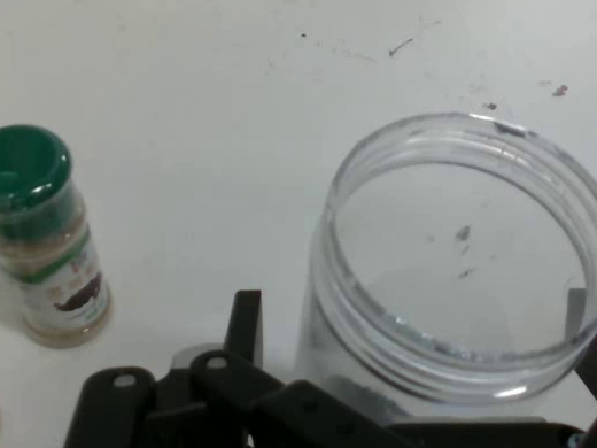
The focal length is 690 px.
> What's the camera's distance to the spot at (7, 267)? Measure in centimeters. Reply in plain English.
Close to 26.2 cm.
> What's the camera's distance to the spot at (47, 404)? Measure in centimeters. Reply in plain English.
Close to 29.4 cm.
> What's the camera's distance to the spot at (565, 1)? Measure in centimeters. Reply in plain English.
Close to 46.9 cm.
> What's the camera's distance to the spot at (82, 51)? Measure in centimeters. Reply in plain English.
Close to 41.7 cm.
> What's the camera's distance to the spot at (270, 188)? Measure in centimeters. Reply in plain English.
Close to 36.7 cm.
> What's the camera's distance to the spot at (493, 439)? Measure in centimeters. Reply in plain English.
Close to 11.4 cm.
